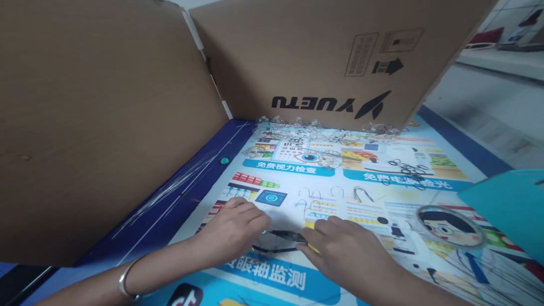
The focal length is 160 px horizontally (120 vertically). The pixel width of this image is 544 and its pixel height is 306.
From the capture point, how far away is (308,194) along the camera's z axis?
353 mm

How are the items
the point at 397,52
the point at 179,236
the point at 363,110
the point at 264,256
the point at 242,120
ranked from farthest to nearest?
the point at 242,120 > the point at 363,110 > the point at 397,52 > the point at 179,236 > the point at 264,256

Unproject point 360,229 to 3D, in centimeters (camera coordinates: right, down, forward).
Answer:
(11.2, 12.9, 20.6)

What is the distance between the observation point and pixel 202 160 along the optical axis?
1.611ft

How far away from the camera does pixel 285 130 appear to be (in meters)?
0.57

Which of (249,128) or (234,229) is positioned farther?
(249,128)

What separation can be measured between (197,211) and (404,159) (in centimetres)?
53.4

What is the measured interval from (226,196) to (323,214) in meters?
0.22

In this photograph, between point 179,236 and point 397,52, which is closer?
point 179,236

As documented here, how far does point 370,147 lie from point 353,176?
0.532ft

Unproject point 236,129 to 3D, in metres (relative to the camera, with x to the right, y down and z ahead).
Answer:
(-0.149, -0.130, 0.648)

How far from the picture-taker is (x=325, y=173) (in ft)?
1.32

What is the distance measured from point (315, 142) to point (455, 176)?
330 millimetres

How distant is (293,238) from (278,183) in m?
0.16

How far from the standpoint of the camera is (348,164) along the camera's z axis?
1.392 feet

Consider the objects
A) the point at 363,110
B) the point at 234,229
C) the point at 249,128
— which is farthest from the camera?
the point at 249,128

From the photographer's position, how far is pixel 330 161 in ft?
1.43

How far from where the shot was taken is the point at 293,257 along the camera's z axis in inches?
9.96

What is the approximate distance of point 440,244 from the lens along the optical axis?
0.26 meters

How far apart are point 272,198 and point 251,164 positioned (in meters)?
0.15

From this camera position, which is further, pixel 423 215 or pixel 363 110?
pixel 363 110

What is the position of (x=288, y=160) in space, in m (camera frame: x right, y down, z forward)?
(0.047, 0.027, 0.456)

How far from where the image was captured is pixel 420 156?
431mm
